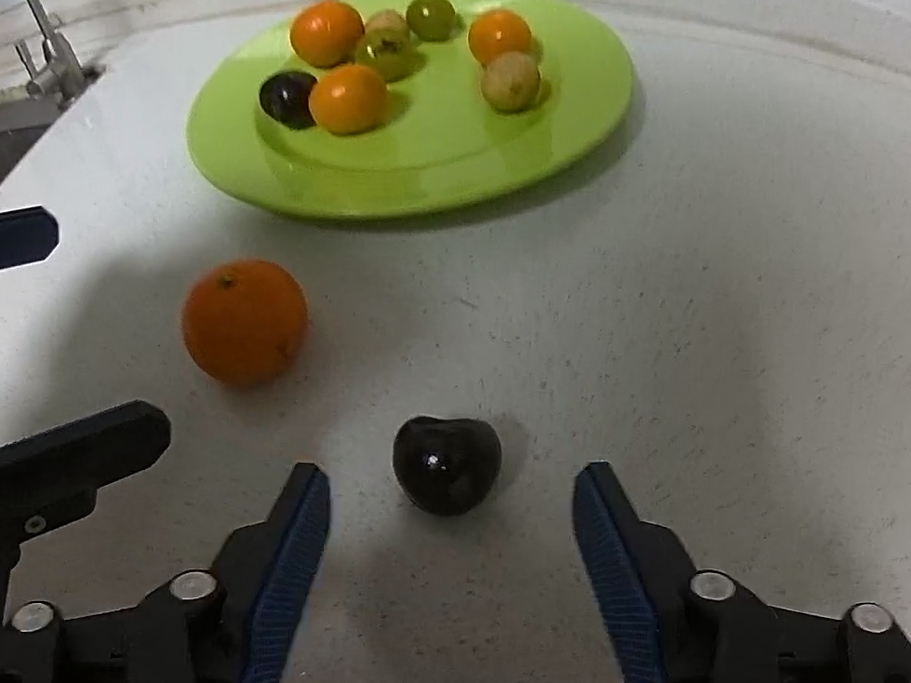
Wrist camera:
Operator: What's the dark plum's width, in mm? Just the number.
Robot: 28
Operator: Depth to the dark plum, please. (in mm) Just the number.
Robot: 137
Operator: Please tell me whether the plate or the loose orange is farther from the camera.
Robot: plate
